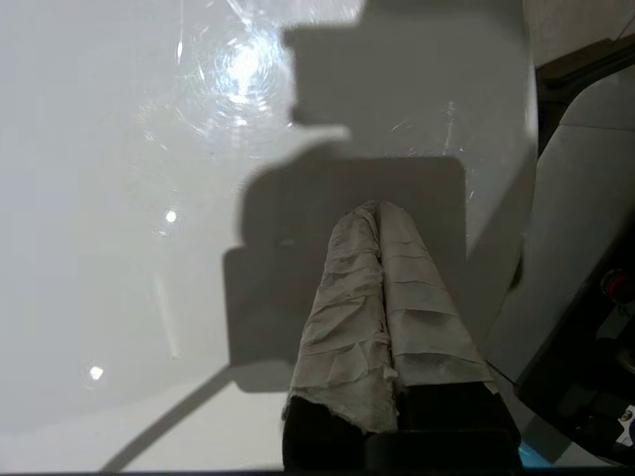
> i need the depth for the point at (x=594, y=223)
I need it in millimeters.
~333 millimeters
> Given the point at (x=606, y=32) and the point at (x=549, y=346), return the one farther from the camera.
The point at (x=606, y=32)
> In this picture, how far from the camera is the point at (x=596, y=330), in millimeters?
~368 millimeters
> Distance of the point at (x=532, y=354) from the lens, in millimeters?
~387 millimeters
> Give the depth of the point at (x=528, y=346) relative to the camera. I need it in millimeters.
~384 millimeters
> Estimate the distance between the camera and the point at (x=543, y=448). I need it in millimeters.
~413 millimeters
